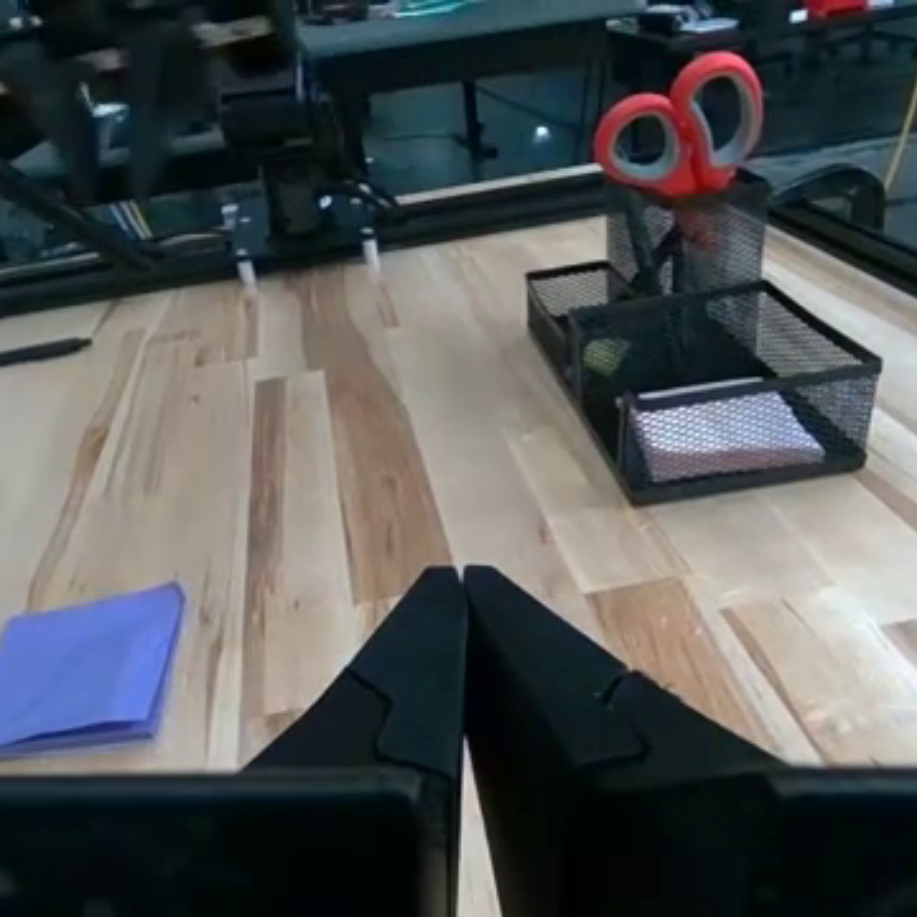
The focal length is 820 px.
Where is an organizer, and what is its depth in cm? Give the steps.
Pixel: (717, 431)
Edge pixels: (564, 383), (874, 383)
Span in the image = 874 - 564 = 310 px
Real span: about 14.2 cm
Distance from the camera = focal length * real span / span in the image = 820 * 14.2 / 310 = 37.6 cm
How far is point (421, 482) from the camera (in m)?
0.394
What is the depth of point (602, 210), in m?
0.712
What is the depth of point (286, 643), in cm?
31.4
